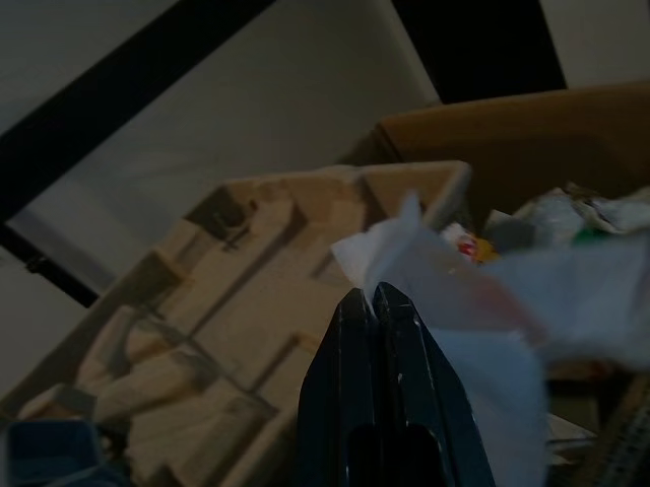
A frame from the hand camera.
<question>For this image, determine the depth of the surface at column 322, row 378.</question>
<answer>approx. 3.0 inches</answer>
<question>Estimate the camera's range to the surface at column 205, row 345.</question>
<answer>approx. 11.2 inches</answer>
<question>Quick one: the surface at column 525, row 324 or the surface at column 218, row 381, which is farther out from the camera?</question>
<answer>the surface at column 218, row 381</answer>
